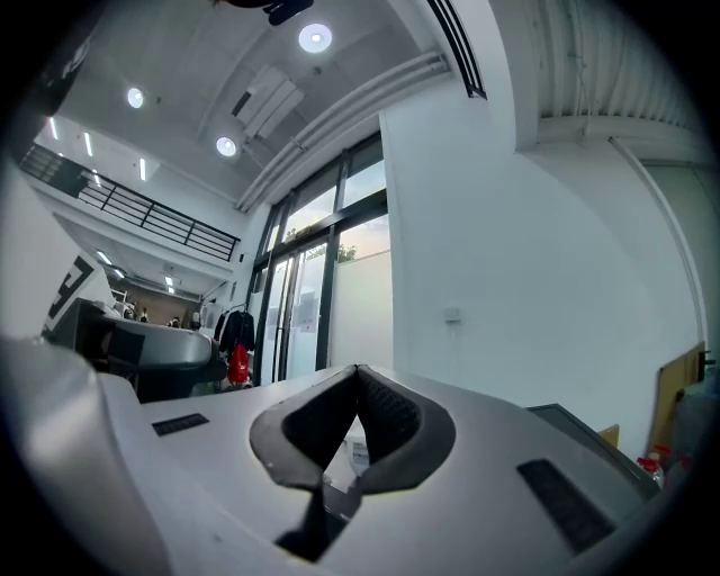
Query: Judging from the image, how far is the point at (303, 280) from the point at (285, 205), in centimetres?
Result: My estimate is 244.4 cm.
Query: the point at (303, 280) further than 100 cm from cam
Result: yes
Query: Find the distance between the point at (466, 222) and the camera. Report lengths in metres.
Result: Around 0.989 m.
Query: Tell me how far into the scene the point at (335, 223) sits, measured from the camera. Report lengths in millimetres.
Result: I'd say 2229 mm.
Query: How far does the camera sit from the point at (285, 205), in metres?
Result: About 3.726 m from the camera.
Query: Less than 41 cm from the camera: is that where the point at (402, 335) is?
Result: no
